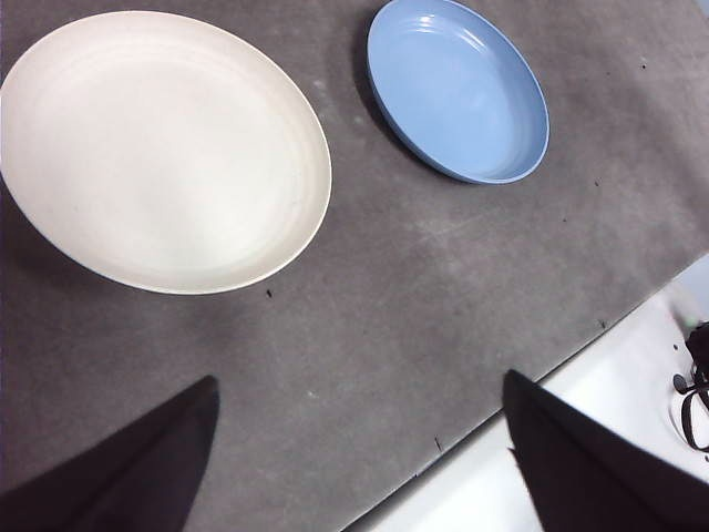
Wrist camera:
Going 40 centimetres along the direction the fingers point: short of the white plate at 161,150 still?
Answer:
no
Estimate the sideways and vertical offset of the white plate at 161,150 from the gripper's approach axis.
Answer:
left by 13.5 centimetres, then up by 2.6 centimetres
